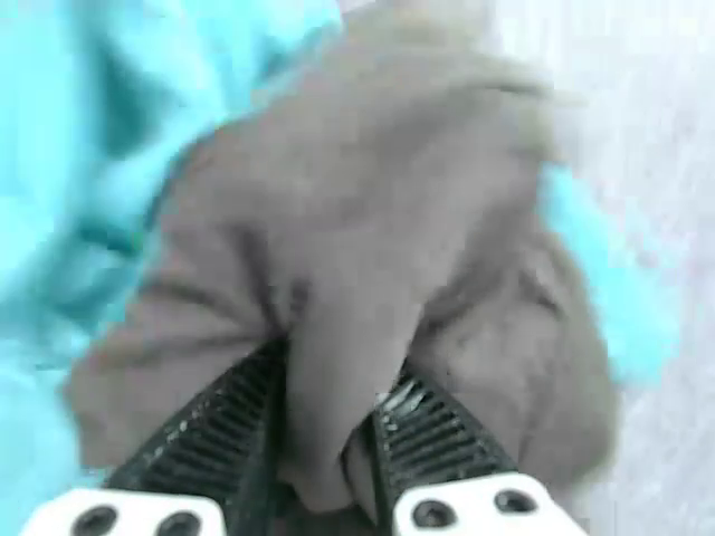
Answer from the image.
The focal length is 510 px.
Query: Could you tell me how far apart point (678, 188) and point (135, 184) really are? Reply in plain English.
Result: The distance of point (678, 188) from point (135, 184) is about 0.211 m.
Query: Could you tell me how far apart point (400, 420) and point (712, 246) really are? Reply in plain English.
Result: The distance of point (400, 420) from point (712, 246) is about 0.192 m.
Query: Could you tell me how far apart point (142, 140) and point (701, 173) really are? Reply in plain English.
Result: The distance of point (142, 140) from point (701, 173) is about 0.219 m.
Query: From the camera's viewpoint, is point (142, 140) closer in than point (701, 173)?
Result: Yes
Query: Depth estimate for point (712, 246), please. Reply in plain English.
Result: Point (712, 246) is at a depth of 0.215 m.
